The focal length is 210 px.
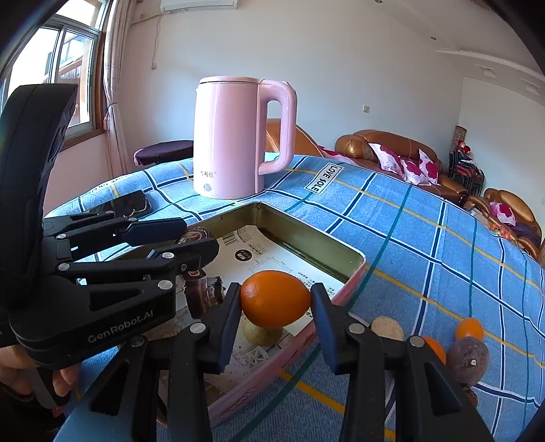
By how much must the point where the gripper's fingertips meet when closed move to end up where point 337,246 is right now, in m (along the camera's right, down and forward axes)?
(0.059, -0.025, 0.066)

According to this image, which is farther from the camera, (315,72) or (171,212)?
(315,72)

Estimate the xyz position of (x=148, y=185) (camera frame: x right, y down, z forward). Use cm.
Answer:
(-24.7, -9.5, 34.6)

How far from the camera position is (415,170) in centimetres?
196.8

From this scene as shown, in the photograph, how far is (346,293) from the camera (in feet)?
0.496

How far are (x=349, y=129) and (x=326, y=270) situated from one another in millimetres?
2597

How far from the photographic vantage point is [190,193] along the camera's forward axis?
359mm

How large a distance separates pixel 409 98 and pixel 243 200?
331.4 centimetres

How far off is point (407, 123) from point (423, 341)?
3.419 meters

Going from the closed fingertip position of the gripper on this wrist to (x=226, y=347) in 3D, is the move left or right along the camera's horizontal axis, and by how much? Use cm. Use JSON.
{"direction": "left", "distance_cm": 2.0}

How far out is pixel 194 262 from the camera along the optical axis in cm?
12.6

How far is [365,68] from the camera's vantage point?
5.936 ft

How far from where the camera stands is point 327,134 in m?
2.242

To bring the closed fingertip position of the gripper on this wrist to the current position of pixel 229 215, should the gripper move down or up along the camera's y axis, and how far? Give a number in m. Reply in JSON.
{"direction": "up", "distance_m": 0.057}

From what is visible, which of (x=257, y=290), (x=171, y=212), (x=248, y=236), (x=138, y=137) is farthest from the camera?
(x=138, y=137)

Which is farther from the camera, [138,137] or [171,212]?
[138,137]

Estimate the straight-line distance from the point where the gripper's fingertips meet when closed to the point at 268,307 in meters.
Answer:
0.027

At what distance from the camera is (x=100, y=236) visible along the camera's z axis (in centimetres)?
10.9

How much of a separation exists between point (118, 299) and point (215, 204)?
27.2cm

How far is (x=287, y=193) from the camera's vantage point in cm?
36.9

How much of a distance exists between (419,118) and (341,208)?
3416mm

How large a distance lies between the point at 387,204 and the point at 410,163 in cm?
237.6

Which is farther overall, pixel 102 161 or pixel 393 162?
pixel 393 162

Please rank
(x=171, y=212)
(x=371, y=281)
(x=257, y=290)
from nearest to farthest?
(x=257, y=290) → (x=371, y=281) → (x=171, y=212)

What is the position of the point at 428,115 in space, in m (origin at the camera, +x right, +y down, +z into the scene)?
(2.491, -1.926, 2.295)

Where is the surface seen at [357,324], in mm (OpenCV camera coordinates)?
(35, 38, 77)

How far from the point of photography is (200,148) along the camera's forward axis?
0.325 metres
